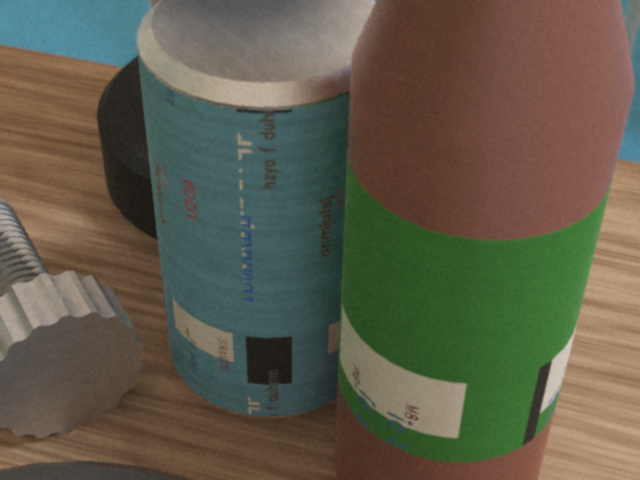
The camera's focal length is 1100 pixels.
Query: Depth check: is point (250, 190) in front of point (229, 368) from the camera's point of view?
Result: Yes
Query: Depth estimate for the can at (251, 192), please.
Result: Roughly 10.8 inches
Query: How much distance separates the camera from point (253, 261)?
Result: Roughly 11.4 inches
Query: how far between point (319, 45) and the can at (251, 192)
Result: Roughly 1.6 inches
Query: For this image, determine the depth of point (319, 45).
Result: Roughly 10.6 inches
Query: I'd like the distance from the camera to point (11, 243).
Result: Roughly 13.6 inches
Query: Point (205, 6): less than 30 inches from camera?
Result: Yes
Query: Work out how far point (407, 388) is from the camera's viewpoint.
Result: Roughly 10.4 inches
